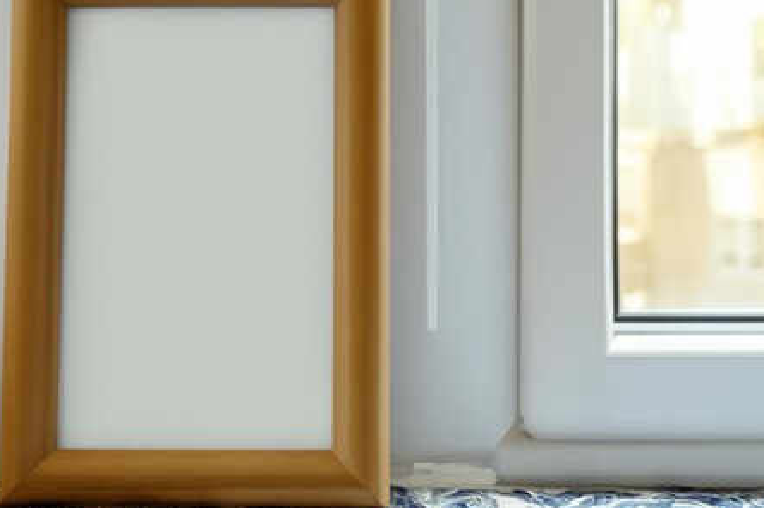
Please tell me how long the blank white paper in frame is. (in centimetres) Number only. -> 26.8
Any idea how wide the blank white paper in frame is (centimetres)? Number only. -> 16.1
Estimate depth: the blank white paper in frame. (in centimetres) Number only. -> 92.8
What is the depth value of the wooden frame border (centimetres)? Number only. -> 90.7
